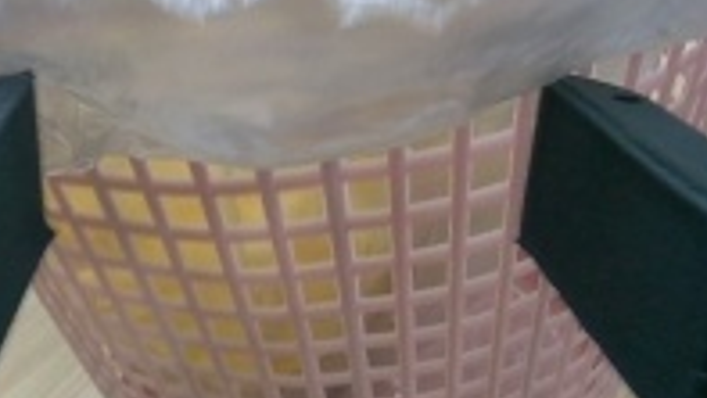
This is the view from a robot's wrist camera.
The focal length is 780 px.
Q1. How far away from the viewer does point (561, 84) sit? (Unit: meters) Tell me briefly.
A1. From the viewpoint of this photo, point (561, 84) is 0.101 m away.

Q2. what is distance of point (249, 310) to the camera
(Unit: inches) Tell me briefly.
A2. The distance between the lens and point (249, 310) is 6.3 in.

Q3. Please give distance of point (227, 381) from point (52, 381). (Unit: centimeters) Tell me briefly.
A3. As the crow flies, point (227, 381) to point (52, 381) is 21.6 cm.

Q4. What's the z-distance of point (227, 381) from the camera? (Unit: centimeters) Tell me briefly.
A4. The depth of point (227, 381) is 17.7 cm.

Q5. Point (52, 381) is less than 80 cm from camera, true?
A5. yes

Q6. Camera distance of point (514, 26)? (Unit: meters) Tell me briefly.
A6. The camera is separated from point (514, 26) by 0.091 m.

